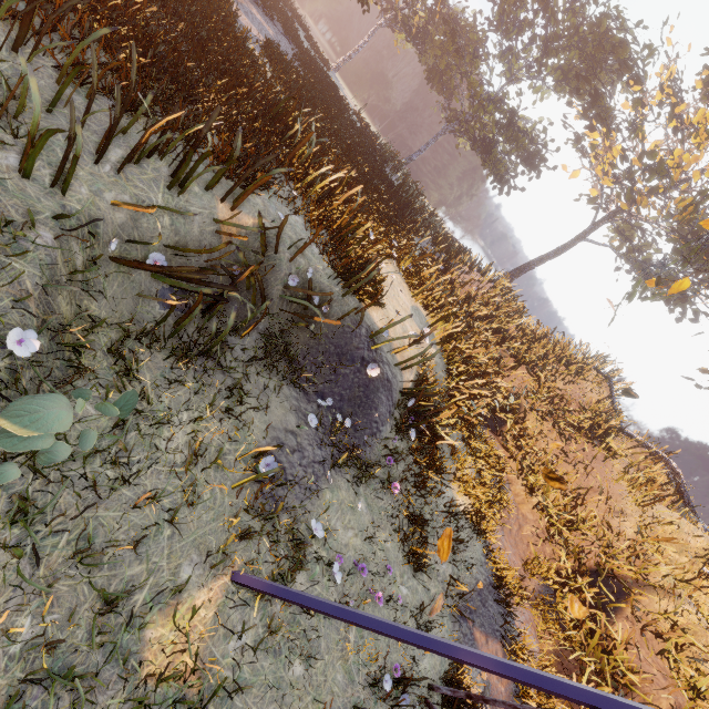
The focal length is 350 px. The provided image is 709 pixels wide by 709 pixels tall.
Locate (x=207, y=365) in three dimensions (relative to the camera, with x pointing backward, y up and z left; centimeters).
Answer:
(-518, -15, 214)

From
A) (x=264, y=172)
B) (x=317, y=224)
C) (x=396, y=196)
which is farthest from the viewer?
(x=396, y=196)

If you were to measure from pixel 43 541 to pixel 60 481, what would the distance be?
0.48 meters

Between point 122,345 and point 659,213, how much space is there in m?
34.6

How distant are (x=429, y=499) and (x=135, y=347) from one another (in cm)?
631

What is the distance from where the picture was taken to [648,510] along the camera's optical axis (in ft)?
43.1

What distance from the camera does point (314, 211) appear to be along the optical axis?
8.50m

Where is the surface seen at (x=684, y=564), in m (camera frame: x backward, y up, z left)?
(-12.41, -7.35, -11.54)

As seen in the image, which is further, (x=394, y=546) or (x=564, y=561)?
(x=564, y=561)

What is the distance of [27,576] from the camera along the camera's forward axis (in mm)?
2766

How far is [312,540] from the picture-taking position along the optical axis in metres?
5.07

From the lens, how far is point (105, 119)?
453 cm

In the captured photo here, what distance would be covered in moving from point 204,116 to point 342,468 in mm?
6631

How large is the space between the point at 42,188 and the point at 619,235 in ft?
144

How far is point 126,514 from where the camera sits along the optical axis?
3479 mm

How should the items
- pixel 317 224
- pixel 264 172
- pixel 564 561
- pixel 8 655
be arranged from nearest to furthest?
pixel 8 655 → pixel 264 172 → pixel 317 224 → pixel 564 561

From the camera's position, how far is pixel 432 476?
25.3 feet

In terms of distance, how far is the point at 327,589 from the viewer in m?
4.84

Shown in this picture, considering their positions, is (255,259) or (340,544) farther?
(255,259)

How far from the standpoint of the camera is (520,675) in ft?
9.37

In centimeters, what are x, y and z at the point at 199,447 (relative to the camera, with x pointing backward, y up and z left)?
(-438, -114, 191)

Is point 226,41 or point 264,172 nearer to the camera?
point 264,172

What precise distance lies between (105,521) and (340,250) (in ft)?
21.8
